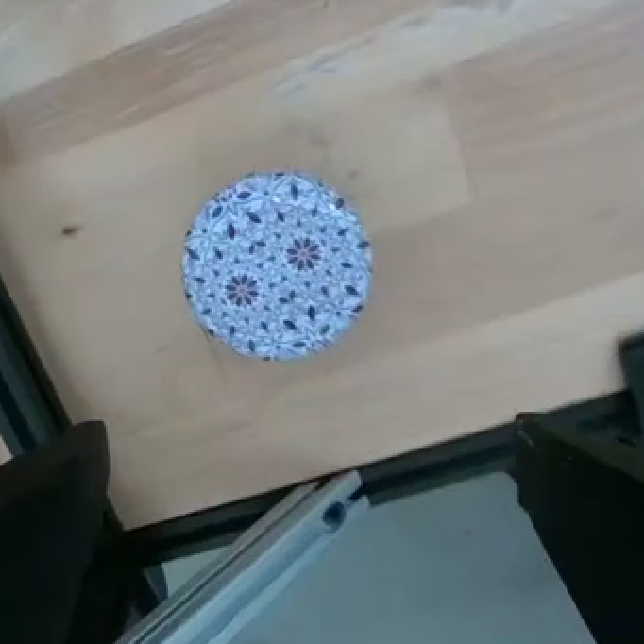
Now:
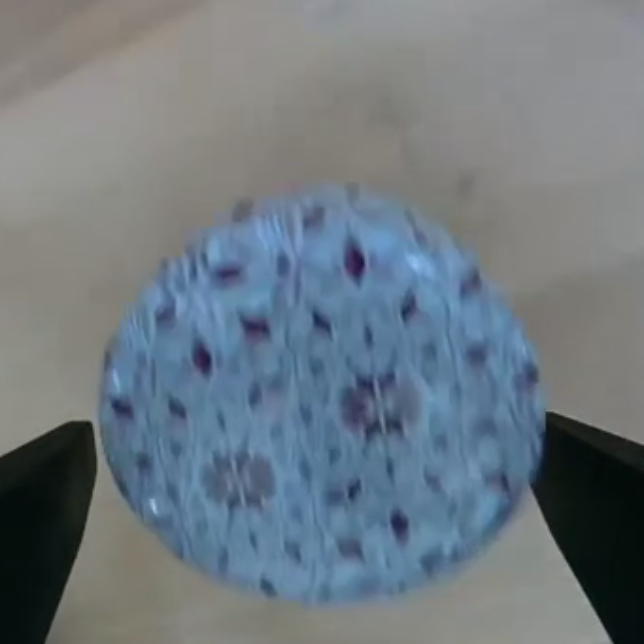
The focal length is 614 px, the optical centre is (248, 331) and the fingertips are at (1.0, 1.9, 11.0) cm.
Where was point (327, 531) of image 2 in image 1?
[280, 316]
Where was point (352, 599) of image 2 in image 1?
[290, 352]
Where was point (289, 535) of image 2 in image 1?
[263, 318]
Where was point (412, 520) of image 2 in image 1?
[317, 310]
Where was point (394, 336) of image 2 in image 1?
[309, 223]
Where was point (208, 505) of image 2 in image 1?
[228, 303]
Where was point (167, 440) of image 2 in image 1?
[212, 269]
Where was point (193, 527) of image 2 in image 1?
[220, 315]
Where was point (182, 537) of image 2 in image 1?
[214, 320]
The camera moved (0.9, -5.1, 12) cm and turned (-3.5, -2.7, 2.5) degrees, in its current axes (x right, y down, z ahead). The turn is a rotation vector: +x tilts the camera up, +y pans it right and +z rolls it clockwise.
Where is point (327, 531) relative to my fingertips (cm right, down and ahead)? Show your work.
In image 1: (280, 316)
Lens distortion: small
Corrected for the turn = (280, 316) rotated by (3.5, 2.7, -2.5) degrees = (308, 276)
Disparity in y = 276 - 531 = -255 px
Pixels from centre = 276 - 331 = -55 px
Depth = (focal length × move down - pixels from centre × move ahead) / disparity = (614 × (-5.1) - (-55) × 12) / (-255) = (-3131.4 - (-660)) / (-255) = -2471.4 / (-255) = 9.7 cm
Right of the camera = (x - centre x) × depth / focal length = (327 - 248) × 9.7 / 614 = 1.2 cm
Down from the camera = (y - centre y) × depth / focal length = (531 - 331) × 9.7 / 614 = 3.2 cm
Offset = (right, down, depth) - fingertips = (1.2, 3.2, 9.7) - (1.0, 1.9, 11.0) = (0.2, 1.3, -1.3) cm
Is that point where the fingertips would close? yes
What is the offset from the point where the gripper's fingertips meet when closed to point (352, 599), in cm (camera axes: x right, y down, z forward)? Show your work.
In image 1: (290, 352)
Lens distortion: small
Corrected for the turn = (290, 352) rotated by (3.5, 2.7, -2.5) degrees = (319, 312)
Disparity in y = 312 - 599 = -287 px
Pixels from centre = 312 - 331 = -19 px
Depth = (focal length × move down - pixels from centre × move ahead) / disparity = (614 × (-5.1) - (-19) × 12) / (-287) = (-3131.4 - (-228)) / (-287) = -2903.4 / (-287) = 10.1 cm
Right of the camera = (x - centre x) × depth / focal length = (352 - 248) × 10.1 / 614 = 1.7 cm
Down from the camera = (y - centre y) × depth / focal length = (599 - 331) × 10.1 / 614 = 4.4 cm
Offset = (right, down, depth) - fingertips = (1.7, 4.4, 10.1) - (1.0, 1.9, 11.0) = (0.7, 2.5, -0.9) cm
Is that point where the fingertips would close? no
